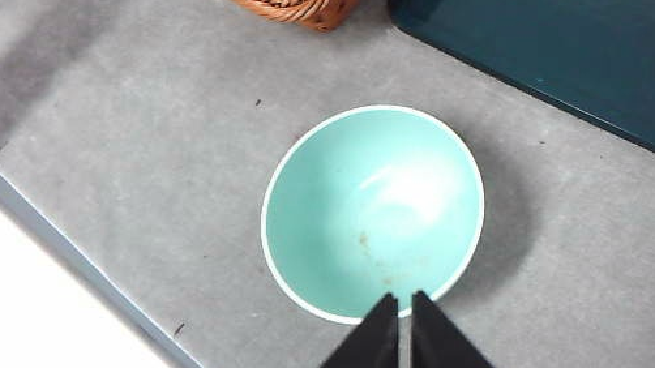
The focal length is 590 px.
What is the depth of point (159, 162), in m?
0.413
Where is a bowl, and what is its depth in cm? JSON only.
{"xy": [372, 212], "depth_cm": 36.2}
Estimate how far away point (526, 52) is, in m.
0.378
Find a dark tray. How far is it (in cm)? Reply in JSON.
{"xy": [650, 16], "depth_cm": 36.8}
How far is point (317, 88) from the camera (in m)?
0.408
